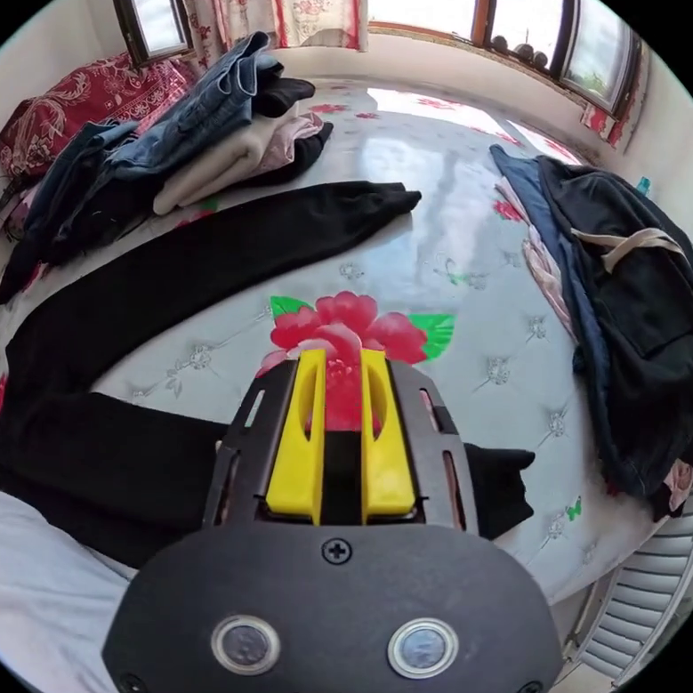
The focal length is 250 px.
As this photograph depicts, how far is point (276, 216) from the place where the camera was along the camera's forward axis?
1.248 ft

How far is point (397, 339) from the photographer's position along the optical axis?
11.68 inches

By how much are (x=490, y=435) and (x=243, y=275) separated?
381 mm

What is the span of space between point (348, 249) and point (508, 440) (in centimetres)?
33.3

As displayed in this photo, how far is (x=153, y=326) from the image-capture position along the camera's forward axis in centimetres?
29.3

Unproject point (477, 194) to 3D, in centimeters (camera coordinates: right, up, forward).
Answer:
(28.7, 33.0, 44.9)

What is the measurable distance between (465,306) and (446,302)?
29mm

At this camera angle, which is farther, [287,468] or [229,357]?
[229,357]

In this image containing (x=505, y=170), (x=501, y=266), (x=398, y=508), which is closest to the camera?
(x=398, y=508)

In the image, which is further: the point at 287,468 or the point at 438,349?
the point at 438,349

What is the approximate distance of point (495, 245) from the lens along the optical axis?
381mm

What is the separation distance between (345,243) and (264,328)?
0.17 m

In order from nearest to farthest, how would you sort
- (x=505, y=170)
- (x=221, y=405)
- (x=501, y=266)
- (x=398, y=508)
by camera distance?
(x=398, y=508), (x=221, y=405), (x=501, y=266), (x=505, y=170)

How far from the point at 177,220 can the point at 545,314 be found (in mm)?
688

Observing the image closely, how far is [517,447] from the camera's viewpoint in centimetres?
24.7

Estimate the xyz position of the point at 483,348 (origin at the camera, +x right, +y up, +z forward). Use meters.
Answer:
(0.177, -0.001, 0.297)

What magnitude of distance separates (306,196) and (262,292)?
0.22m

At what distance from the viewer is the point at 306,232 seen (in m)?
0.36

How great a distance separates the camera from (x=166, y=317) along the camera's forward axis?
29.9 cm

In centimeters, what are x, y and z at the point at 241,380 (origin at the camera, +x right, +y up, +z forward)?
(-12.1, -3.8, 27.1)

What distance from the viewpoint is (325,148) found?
512 mm

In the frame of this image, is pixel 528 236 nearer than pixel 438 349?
No

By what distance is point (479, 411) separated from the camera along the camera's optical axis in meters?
0.26
